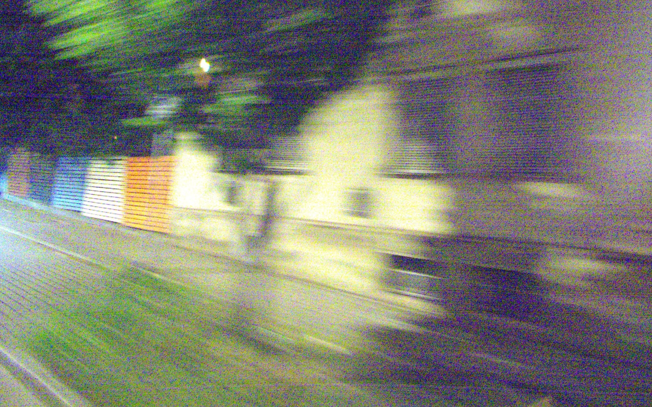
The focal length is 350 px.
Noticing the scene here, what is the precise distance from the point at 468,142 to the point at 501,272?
1.82m

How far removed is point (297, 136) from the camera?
2.86 metres

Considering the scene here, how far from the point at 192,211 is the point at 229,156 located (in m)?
5.19

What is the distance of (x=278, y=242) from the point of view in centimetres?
653

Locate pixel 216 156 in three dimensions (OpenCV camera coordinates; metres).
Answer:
(-0.92, -0.38, 2.95)

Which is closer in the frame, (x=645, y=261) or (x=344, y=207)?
(x=645, y=261)

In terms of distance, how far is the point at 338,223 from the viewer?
5.99m

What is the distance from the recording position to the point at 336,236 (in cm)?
592

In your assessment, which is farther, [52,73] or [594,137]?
[52,73]

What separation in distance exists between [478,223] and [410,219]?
37.6 inches

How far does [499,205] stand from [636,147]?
5.10ft

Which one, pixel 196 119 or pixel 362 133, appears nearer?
pixel 196 119

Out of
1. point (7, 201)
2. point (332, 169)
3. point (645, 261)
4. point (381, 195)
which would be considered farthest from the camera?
point (7, 201)

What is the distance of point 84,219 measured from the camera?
1042 centimetres

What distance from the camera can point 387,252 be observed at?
5.43m

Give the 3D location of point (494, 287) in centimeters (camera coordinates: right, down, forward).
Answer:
(234, 114, 491)

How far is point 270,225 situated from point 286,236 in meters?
0.43

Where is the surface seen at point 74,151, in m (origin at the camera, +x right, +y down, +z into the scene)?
(-7.89, -1.58, 10.95)

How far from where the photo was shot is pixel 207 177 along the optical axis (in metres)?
7.75

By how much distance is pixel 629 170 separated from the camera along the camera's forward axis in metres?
4.13

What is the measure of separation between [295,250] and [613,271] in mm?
4470

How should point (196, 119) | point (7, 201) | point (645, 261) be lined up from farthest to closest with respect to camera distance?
1. point (7, 201)
2. point (645, 261)
3. point (196, 119)

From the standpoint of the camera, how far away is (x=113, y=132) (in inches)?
390
